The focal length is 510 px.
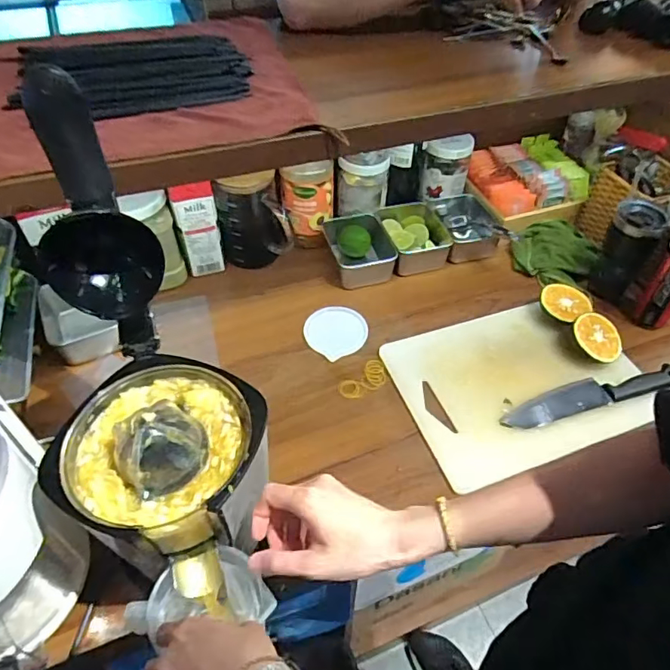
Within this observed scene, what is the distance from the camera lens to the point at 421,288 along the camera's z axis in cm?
88.1

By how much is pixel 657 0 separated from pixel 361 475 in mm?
885

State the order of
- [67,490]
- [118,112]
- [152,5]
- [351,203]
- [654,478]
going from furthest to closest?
[152,5], [351,203], [118,112], [67,490], [654,478]

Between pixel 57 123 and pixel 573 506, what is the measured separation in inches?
19.11

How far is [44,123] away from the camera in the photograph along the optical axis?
15.27 inches

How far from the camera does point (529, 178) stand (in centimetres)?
94.9

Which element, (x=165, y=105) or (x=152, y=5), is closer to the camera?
(x=165, y=105)

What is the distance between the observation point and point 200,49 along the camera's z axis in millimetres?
631

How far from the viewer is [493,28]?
2.559 feet

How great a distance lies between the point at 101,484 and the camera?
0.431 metres

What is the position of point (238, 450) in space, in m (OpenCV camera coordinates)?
(-0.085, 0.102, 0.460)

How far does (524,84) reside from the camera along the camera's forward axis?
0.643 meters

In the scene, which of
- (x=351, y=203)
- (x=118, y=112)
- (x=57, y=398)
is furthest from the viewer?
(x=351, y=203)

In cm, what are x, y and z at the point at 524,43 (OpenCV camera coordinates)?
(28.3, -43.6, 74.5)

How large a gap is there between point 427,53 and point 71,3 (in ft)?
5.618

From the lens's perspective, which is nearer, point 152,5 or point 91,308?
point 91,308

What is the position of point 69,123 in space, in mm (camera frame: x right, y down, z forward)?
(-203, -162, 394)

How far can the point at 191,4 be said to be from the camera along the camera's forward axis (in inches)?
79.18

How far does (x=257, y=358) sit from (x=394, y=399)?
0.215 meters

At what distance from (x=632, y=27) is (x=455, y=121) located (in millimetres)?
415

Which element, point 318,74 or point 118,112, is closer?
point 118,112

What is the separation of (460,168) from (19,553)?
34.68 inches

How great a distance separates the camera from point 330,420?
27.99 inches
